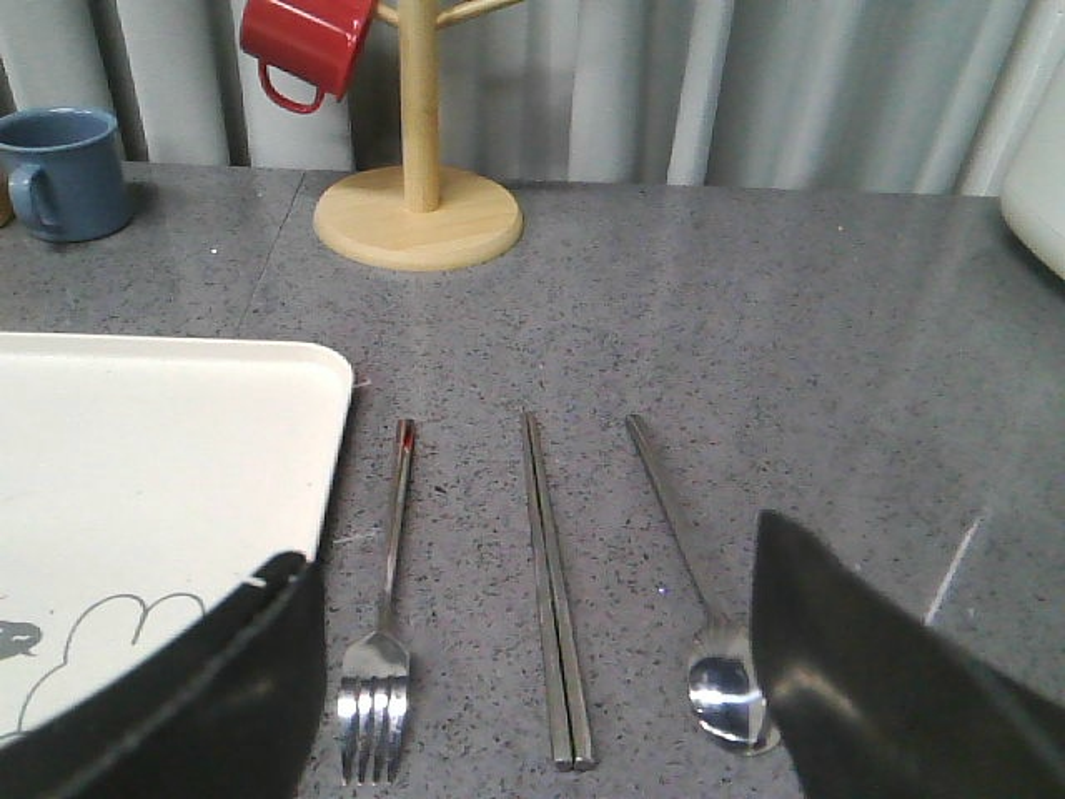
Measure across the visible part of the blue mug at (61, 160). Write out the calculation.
Real size ≈ 9.2 cm
Opposite edges: (52, 108), (75, 240)
Size in the image = √((75 − 52)² + (240 − 108)²) = 134 px
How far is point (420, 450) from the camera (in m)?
0.41
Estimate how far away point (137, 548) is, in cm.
34.5
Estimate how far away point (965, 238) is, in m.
0.63
